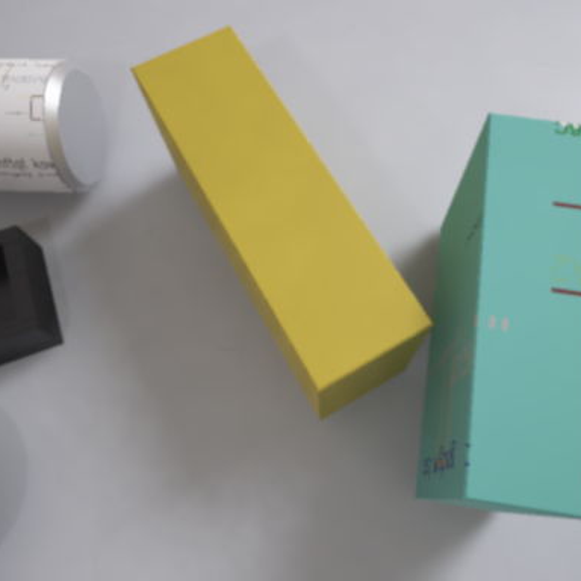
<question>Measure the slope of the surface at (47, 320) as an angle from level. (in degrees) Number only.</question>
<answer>90</answer>
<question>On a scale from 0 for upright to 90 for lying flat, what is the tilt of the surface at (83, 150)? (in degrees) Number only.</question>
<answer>0</answer>
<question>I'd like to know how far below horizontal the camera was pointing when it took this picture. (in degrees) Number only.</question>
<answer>69</answer>
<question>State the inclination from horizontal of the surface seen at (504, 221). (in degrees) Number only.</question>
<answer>0</answer>
